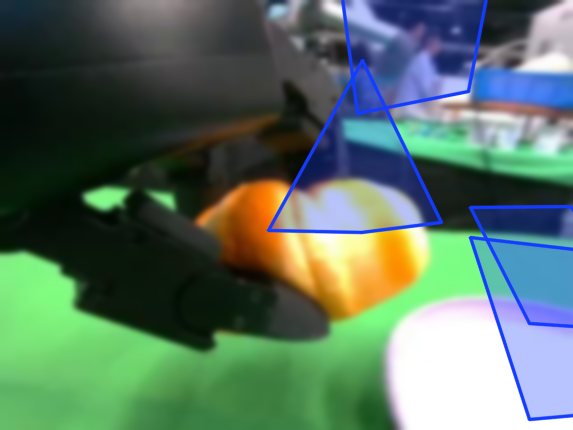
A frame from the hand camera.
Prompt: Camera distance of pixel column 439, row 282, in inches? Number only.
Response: 12.9

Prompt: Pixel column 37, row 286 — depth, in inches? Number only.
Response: 10.5

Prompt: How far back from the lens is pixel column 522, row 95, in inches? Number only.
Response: 32.5

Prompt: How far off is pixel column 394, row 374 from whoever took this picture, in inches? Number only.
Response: 6.7

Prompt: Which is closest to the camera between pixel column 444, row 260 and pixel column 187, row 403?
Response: pixel column 187, row 403

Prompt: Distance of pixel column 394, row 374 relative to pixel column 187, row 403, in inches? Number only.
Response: 4.1

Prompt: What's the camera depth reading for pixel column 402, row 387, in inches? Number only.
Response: 6.8

